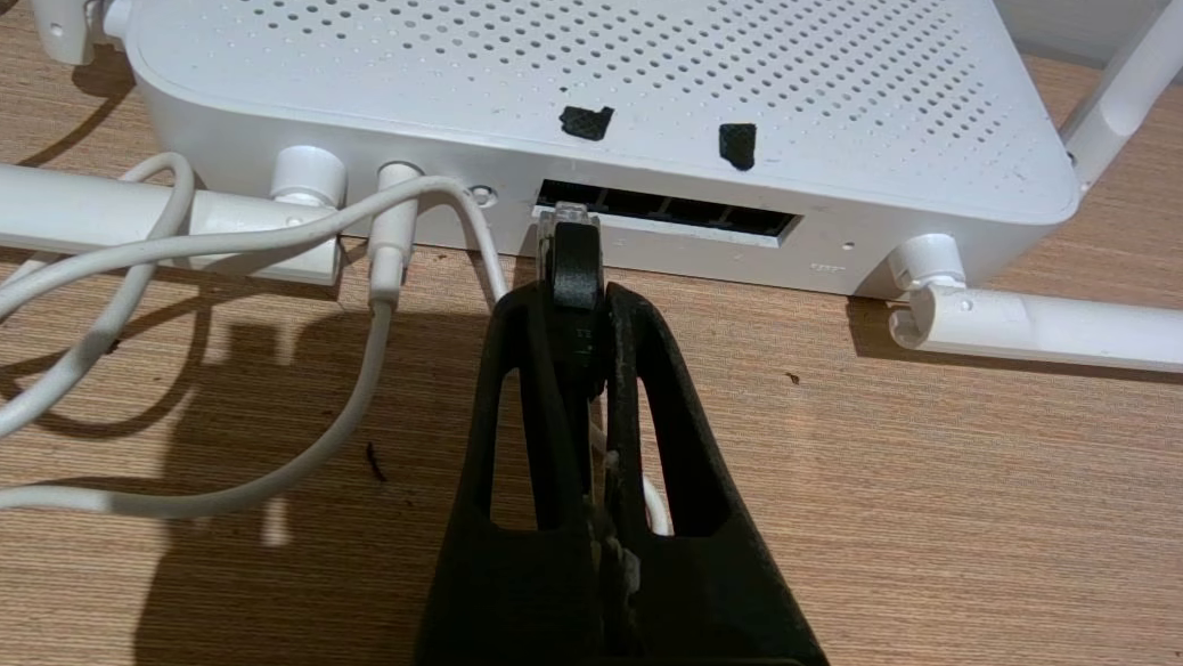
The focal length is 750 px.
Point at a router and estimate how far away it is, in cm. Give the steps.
Pixel: (576, 35)
Endpoints: (149, 109), (1044, 109)
Apparent size = 1044 - 149 = 895 px
Actual size ~ 20.2 cm
Distance = focal length * actual size / apparent size = 750 * 20.2 / 895 = 16.9 cm
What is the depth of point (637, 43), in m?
0.162
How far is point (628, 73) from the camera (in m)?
0.158
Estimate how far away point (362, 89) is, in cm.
14.4
